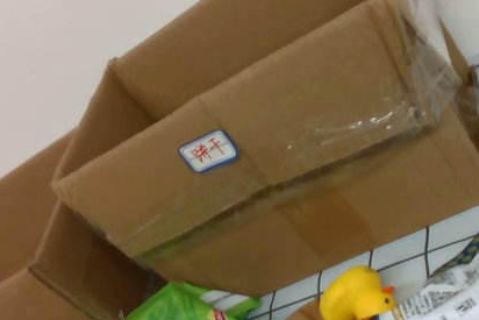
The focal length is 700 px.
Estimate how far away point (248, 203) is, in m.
0.519
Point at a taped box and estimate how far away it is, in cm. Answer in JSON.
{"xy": [33, 284], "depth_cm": 54.7}
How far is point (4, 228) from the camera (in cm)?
78.5
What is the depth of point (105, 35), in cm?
64.4
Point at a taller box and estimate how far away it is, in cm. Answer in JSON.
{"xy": [294, 127], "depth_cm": 46.2}
